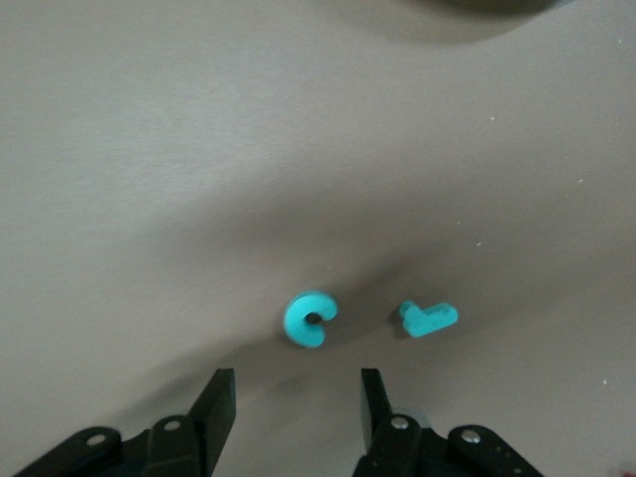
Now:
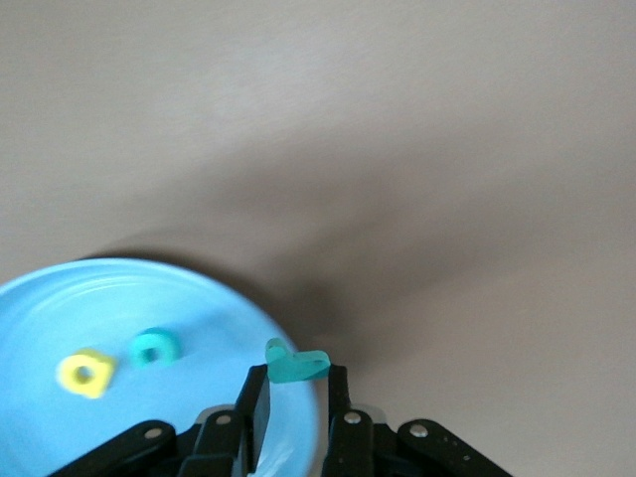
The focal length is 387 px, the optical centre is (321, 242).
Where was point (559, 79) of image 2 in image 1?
[137, 157]
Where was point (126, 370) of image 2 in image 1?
out of view
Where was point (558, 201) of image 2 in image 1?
[178, 301]
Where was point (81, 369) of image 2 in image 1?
out of view
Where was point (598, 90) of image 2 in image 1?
[194, 168]
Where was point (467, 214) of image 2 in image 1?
[55, 324]
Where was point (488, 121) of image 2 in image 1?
[53, 212]
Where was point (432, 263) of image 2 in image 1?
[22, 388]
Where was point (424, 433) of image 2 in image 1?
on the gripper
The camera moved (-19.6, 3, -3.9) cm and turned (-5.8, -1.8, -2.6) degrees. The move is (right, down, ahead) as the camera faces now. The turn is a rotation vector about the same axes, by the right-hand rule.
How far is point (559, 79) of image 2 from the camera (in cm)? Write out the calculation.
Same point in image 1: (137, 157)
Lens distortion: small
Without the rotation = (137, 157) rotated by (5.8, 1.8, 2.6) degrees = (152, 108)
Disparity in x = 152 - 559 = -407 px
Pixels from centre = 152 - 321 = -169 px
Depth = (focal length * move right - pixels from centre * move ahead) / disparity = (387 * (-19.6) - (-169) * (-3.9)) / (-407) = (-7585.2 - 659.1) / (-407) = -8244.3 / (-407) = 20.3 cm
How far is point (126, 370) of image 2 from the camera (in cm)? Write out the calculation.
Same point in image 1: out of view, so can't triangulate
Depth ≈ 21.5 cm
